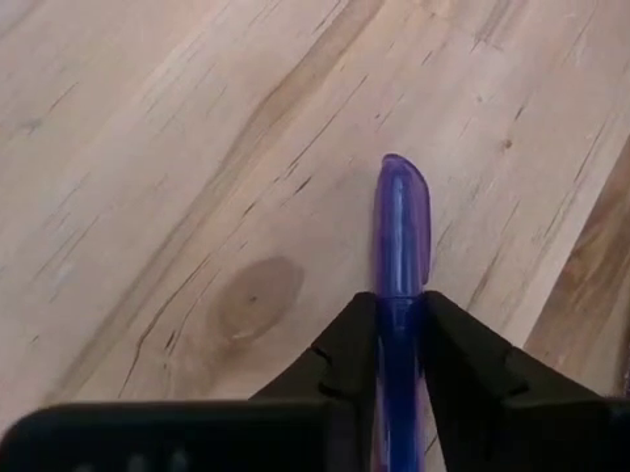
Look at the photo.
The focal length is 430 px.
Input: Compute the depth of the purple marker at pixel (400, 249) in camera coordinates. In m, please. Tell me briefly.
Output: The purple marker at pixel (400, 249) sits 0.086m from the camera.
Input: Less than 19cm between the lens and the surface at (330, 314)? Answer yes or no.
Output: yes
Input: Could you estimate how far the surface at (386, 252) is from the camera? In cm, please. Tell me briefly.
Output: The depth of the surface at (386, 252) is 8.8cm.
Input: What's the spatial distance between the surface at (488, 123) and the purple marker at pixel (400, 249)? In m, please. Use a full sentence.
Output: Measured point to point, the surface at (488, 123) and the purple marker at pixel (400, 249) are 0.038m apart.
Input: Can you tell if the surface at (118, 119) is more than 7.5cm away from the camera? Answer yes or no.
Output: yes
